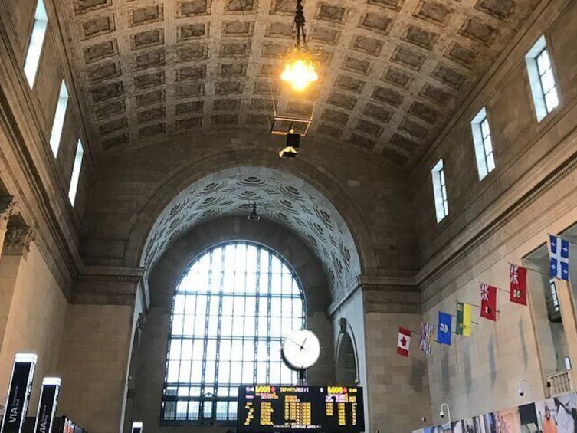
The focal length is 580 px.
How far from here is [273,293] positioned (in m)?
28.6

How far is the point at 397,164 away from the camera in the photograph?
76.0 feet

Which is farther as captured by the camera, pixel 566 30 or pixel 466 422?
pixel 566 30

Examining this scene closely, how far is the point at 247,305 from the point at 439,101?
46.5 ft

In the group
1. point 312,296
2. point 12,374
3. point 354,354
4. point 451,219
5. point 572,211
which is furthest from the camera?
point 312,296

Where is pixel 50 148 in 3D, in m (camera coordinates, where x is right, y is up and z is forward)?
(-6.32, 1.81, 15.44)

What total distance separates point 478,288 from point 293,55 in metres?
8.70

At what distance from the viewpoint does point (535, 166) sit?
14.3m

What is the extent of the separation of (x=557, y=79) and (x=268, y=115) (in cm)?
1086

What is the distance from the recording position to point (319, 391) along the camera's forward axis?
14.3 metres

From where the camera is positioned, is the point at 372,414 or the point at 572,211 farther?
the point at 372,414

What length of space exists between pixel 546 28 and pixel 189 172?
13.1 metres

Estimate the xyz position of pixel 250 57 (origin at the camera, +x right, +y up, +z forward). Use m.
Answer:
(-1.21, 5.15, 18.63)

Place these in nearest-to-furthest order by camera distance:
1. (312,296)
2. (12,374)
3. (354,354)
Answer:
(12,374), (354,354), (312,296)

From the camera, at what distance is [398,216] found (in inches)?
882

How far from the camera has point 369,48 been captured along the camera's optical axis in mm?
18020

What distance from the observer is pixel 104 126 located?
20.1m

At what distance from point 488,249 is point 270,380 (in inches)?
548

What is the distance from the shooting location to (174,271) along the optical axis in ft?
91.8

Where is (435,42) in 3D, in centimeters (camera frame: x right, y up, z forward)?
(440, 520, 1712)

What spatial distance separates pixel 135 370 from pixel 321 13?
1702cm

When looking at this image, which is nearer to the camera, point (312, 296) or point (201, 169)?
point (201, 169)

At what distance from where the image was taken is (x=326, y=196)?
22220 mm
